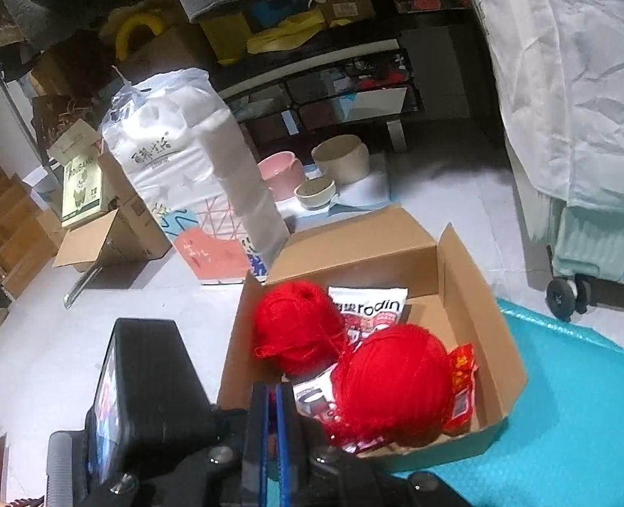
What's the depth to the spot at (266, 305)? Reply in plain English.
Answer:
The spot at (266, 305) appears at a camera distance of 33 centimetres.
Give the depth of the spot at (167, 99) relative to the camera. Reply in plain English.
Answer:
The spot at (167, 99) appears at a camera distance of 39 centimetres.
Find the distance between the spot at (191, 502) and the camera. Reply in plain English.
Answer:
The camera's distance to the spot at (191, 502) comes out to 5 centimetres.
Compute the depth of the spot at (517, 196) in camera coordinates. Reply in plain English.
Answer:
Along the camera's viewing axis, the spot at (517, 196) is 56 centimetres out.
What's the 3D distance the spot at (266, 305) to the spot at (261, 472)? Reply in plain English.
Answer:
The direct distance between the spot at (266, 305) and the spot at (261, 472) works out to 27 centimetres.
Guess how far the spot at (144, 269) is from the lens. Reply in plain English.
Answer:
From where the picture was taken, the spot at (144, 269) is about 83 centimetres away.
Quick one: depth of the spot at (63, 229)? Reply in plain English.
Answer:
The z-distance from the camera to the spot at (63, 229) is 89 centimetres.
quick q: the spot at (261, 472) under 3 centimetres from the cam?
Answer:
no
